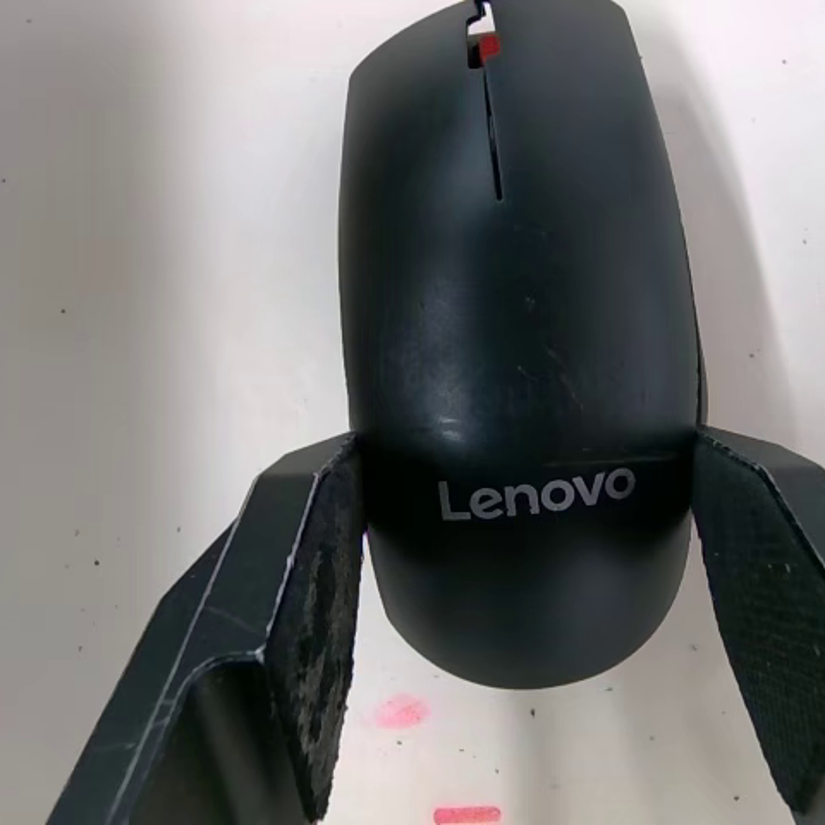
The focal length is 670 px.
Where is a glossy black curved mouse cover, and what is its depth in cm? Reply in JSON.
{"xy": [525, 387], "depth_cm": 8.7}
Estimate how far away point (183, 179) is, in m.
0.142
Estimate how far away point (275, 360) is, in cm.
13.2
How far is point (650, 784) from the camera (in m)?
0.111
